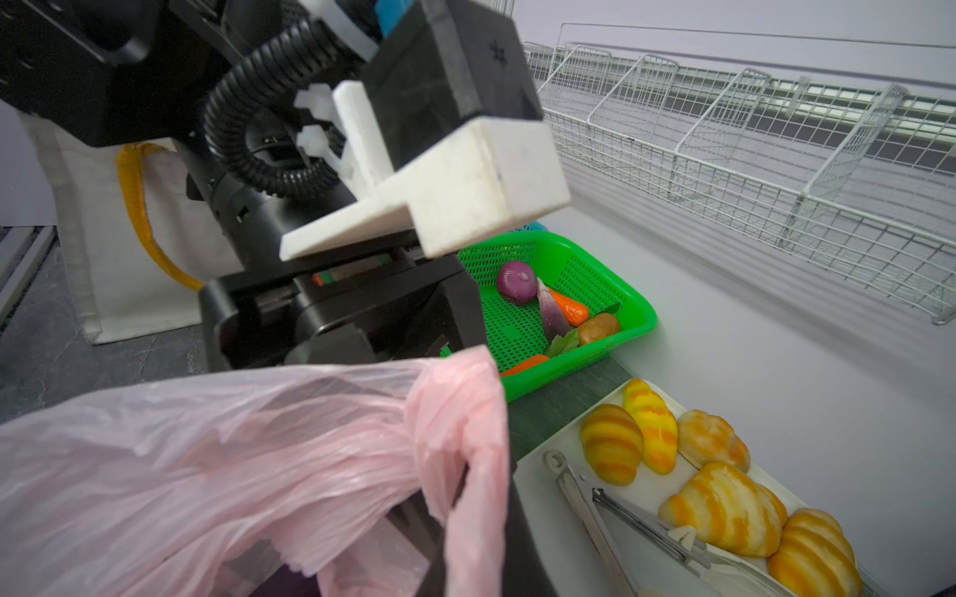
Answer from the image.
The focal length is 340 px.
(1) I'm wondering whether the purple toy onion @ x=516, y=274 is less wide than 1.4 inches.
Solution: no
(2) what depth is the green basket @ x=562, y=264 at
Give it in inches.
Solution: 25.2 inches
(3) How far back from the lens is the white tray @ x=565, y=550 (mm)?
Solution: 301 millimeters
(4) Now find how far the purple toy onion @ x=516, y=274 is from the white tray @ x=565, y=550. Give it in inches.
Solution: 14.2 inches
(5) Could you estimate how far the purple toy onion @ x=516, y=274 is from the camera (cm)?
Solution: 57.0 centimeters
